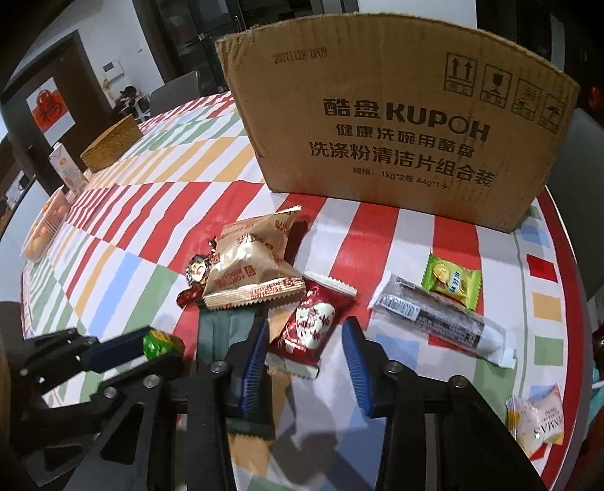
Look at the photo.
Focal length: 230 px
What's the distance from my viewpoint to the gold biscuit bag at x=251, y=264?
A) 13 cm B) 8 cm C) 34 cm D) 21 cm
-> A) 13 cm
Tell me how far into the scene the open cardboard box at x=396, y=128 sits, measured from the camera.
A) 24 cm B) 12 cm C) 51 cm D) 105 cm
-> B) 12 cm
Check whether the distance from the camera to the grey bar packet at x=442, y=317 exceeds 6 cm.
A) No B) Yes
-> B) Yes
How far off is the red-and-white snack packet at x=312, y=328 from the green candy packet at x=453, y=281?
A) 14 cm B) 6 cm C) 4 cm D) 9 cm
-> D) 9 cm
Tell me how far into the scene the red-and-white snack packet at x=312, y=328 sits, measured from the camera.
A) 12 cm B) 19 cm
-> A) 12 cm
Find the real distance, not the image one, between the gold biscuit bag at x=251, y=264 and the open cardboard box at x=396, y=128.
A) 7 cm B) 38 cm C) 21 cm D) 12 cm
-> D) 12 cm
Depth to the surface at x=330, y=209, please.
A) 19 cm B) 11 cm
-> A) 19 cm
